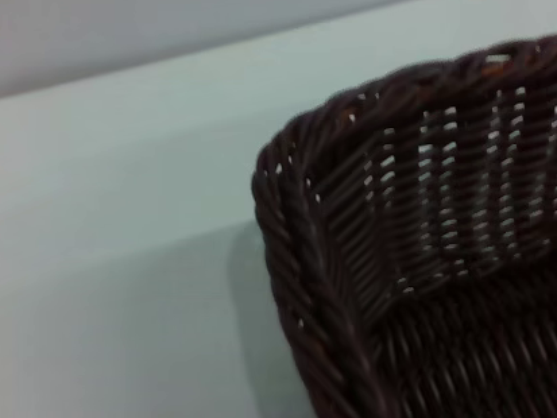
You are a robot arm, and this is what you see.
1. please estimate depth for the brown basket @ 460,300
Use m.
approximately 0.356 meters
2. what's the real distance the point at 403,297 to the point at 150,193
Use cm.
approximately 13.1 centimeters
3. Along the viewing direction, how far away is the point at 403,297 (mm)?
approximately 358 millimeters
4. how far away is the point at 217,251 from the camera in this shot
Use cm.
approximately 37.5 centimeters
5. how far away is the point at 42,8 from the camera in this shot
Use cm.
approximately 40.8 centimeters
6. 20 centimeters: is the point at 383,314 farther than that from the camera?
yes
